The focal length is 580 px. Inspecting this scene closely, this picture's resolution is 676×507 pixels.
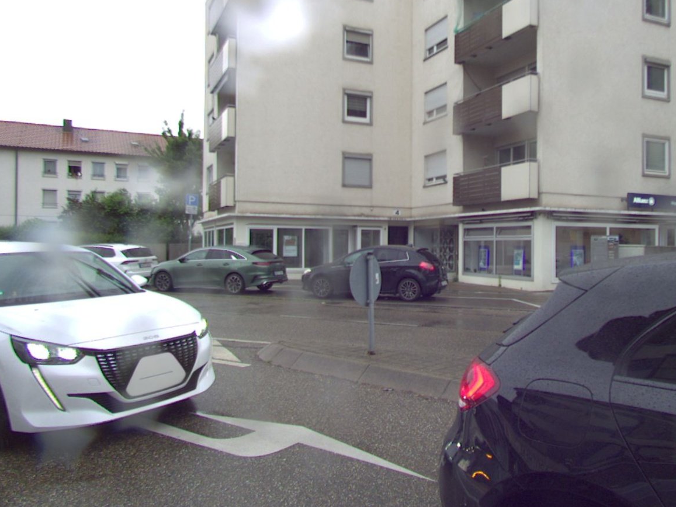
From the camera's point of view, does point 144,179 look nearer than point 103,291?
No

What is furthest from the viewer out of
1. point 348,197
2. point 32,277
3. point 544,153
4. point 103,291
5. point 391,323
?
point 348,197

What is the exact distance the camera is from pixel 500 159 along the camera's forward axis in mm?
23168

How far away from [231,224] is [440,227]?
8.72 m

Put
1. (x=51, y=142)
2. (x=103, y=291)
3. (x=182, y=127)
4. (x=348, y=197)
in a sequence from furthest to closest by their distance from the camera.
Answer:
(x=51, y=142) → (x=182, y=127) → (x=348, y=197) → (x=103, y=291)

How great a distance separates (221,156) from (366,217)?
308 inches

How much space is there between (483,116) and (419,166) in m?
5.73

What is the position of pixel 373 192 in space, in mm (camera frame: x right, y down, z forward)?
(1645, -2674, 26041)

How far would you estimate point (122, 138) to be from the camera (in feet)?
194

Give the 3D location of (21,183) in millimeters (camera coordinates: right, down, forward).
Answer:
(-26883, -5833, 52458)

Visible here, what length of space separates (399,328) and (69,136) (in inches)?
2139

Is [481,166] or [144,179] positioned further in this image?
[144,179]

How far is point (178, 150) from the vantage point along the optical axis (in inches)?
1532

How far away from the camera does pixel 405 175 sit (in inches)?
1049

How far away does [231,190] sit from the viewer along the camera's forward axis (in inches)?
946

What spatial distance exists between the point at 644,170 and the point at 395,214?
10.7 meters

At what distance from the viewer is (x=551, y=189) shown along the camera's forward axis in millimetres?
18340

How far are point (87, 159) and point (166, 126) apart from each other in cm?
1927

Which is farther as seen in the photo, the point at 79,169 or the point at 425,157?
the point at 79,169

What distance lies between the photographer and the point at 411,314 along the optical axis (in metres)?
13.0

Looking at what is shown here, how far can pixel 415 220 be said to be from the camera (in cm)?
2548

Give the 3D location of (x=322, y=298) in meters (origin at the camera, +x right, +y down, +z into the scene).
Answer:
(-0.40, 1.20, 16.45)

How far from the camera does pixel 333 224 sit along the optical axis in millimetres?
25398
